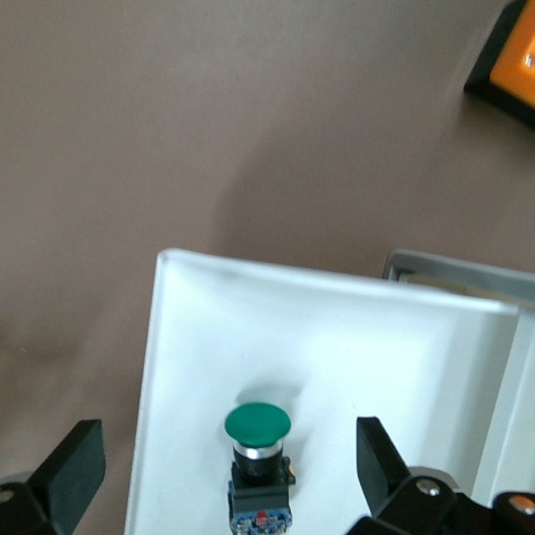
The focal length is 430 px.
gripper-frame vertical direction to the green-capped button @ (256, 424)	down
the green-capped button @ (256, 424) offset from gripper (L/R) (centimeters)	right 1.1
